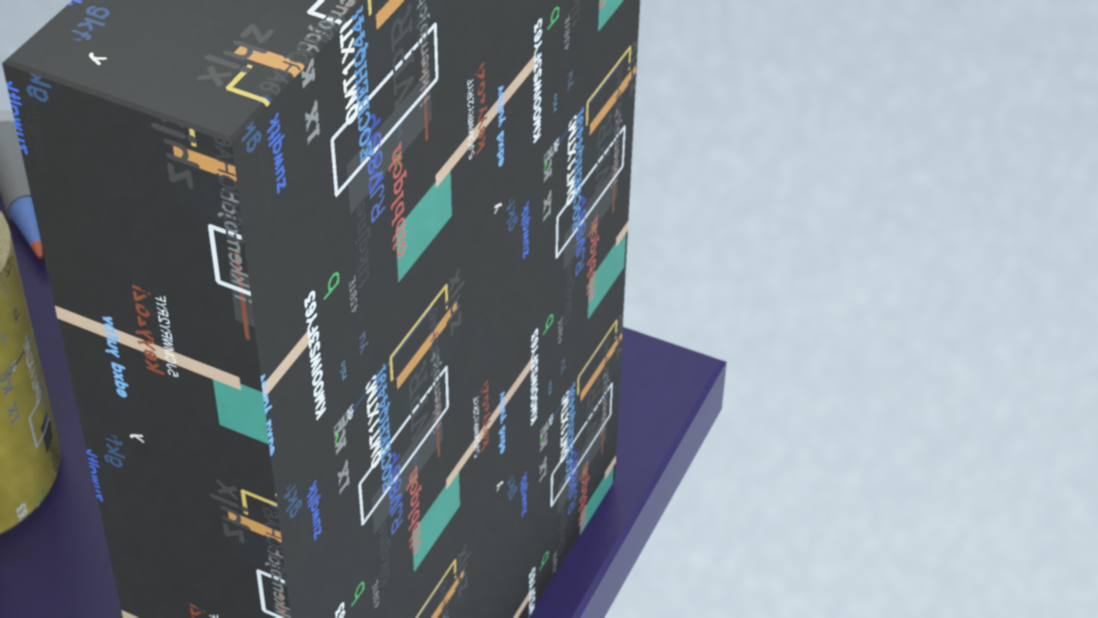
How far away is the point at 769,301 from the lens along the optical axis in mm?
2030

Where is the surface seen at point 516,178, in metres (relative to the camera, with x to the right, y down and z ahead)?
(-0.008, -0.034, 0.533)

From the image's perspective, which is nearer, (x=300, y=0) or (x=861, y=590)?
(x=300, y=0)

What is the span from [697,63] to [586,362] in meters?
1.691

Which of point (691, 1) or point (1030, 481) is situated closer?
point (1030, 481)

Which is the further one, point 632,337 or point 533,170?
point 632,337

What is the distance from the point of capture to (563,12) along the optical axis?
0.524 metres

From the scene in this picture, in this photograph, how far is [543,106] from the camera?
0.533 meters

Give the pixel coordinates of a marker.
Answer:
(16, 183)

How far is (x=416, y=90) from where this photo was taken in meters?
0.456

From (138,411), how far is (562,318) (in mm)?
174

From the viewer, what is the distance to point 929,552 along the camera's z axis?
1808 millimetres

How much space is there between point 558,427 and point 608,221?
0.068 metres

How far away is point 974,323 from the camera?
2013 mm

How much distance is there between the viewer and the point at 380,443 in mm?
506

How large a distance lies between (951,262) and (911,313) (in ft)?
0.294

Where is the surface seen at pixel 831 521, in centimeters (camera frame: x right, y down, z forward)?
(25.2, 18.9, 183.2)

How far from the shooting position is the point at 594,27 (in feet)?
1.803
